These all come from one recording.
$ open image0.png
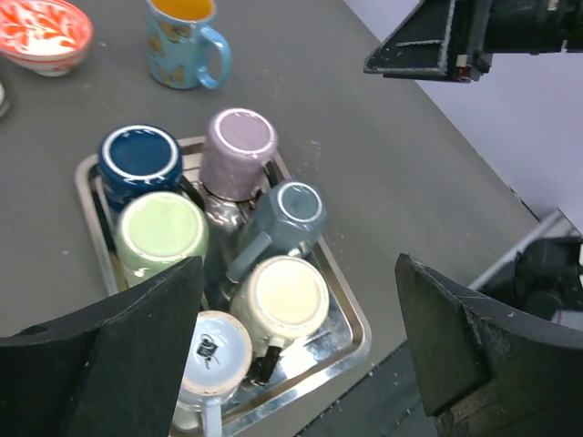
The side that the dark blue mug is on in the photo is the left.
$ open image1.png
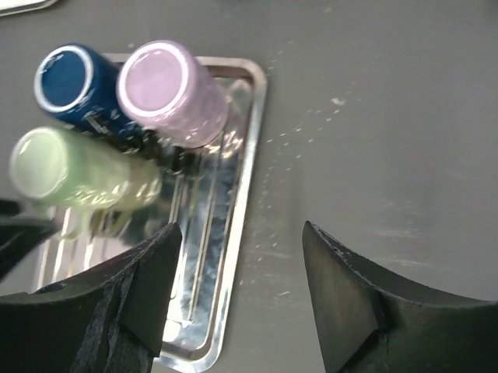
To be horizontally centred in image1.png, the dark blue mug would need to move right.
